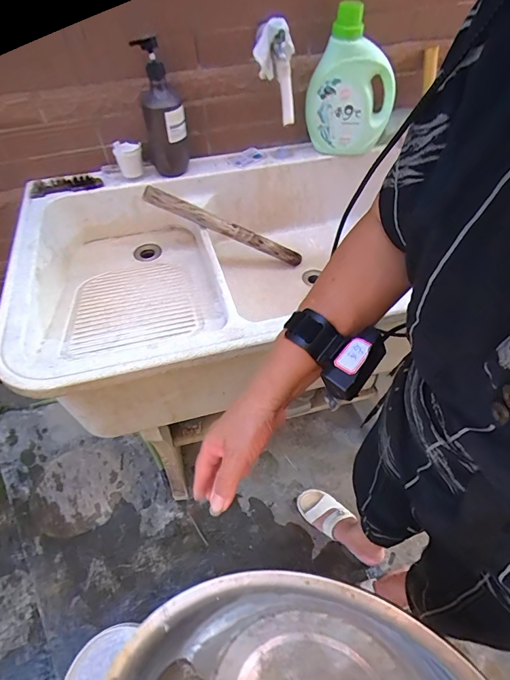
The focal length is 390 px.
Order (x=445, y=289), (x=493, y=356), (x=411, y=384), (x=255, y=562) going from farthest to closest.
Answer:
(x=255, y=562) → (x=411, y=384) → (x=445, y=289) → (x=493, y=356)

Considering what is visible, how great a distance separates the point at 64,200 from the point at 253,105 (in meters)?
0.482

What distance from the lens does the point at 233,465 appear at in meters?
0.351

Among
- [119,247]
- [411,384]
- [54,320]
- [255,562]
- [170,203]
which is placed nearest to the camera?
[411,384]

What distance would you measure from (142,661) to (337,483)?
887mm

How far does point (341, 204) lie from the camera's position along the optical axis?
1.024 m

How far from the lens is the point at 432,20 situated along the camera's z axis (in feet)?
2.842

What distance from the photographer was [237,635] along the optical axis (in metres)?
0.460

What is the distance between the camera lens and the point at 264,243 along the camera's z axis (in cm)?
94.1

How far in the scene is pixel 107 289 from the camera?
2.583 ft

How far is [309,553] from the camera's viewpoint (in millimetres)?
1064

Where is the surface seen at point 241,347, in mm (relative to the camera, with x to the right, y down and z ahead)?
(-19, 11, 567)

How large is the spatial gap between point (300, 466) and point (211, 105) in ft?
3.316

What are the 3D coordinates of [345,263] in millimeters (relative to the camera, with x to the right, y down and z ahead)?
(87, -73, 372)

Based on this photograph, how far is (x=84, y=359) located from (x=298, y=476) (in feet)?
2.721

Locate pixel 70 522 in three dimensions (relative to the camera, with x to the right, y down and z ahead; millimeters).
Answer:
(-538, 533, 1129)

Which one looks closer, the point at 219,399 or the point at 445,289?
the point at 445,289

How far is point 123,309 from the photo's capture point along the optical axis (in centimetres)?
72.3

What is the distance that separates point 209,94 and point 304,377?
2.469 ft

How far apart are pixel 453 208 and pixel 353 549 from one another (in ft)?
3.216

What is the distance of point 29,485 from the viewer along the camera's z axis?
1.196 metres

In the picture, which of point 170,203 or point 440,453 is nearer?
point 440,453

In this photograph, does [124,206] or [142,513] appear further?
[142,513]
